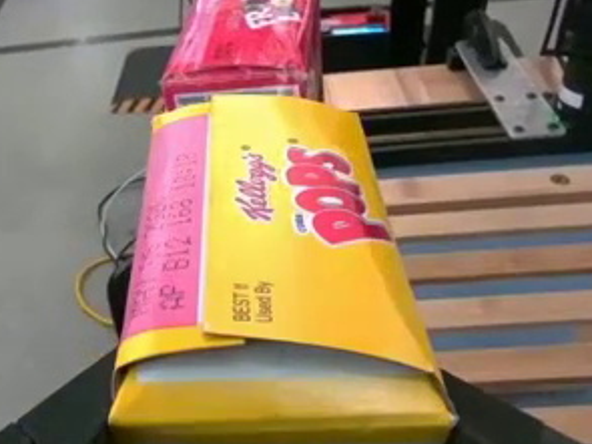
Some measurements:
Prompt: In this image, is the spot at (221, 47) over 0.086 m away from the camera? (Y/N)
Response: Y.

